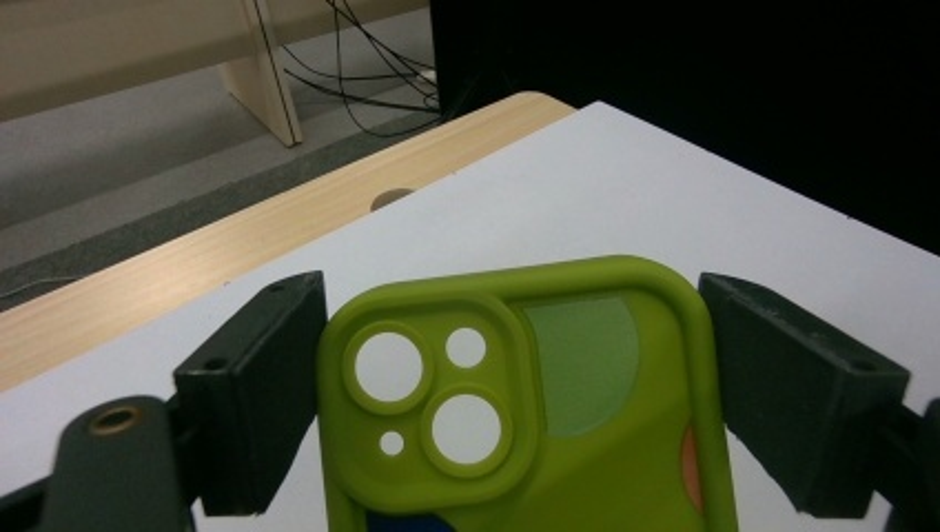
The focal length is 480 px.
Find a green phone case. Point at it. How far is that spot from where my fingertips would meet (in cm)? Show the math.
Where the fingertips would meet: pixel (510, 298), depth ~ 11.4 cm
Green phone case: pixel (517, 382), depth ~ 8.6 cm
Ahead = object depth - fingertip depth = 8.6 - 11.4 = -2.8 cm
Right of the fingertips ~ -0.1 cm
Down from the fingertips ~ 1.3 cm
Straight-line distance = sqrt(ahead**2 + right**2 + down**2) = sqrt((-2.8)**2 + (-0.1)**2 + 1.3**2) = 3.1 cm
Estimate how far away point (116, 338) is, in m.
0.307
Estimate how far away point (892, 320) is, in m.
0.303
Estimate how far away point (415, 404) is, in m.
0.087
